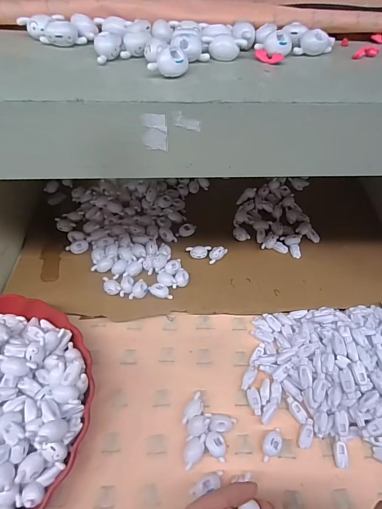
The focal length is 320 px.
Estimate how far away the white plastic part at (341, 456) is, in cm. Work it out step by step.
Edges: (338, 440), (343, 468)
Physical span ≈ 2.9 cm
Span in pixels = √((343 - 338)² + (468 - 440)²) = 28 px
Distance = focal length · physical span / span in pixels = 320 · 2.9 / 28 = 33.1 cm
